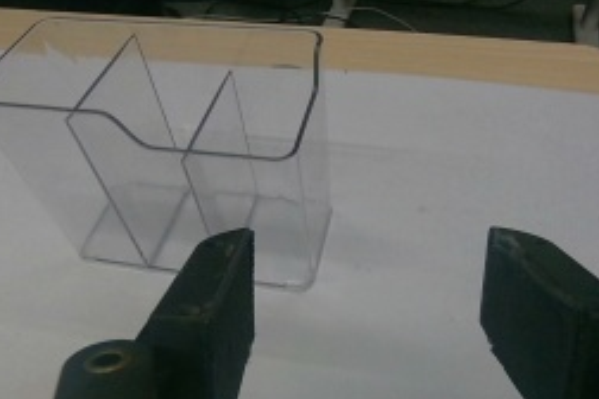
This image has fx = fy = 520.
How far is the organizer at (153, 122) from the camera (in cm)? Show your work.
Actual size ≈ 11.4 cm
Opposite edges: (141, 266), (154, 24)
Apparent size = √((154 - 141)² + (266 - 24)²) = 242 px
Depth = focal length × actual size / apparent size = 520 × 11.4 / 242 = 24.5 cm
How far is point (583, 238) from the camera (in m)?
0.262
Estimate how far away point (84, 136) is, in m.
0.193
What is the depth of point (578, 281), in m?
0.078
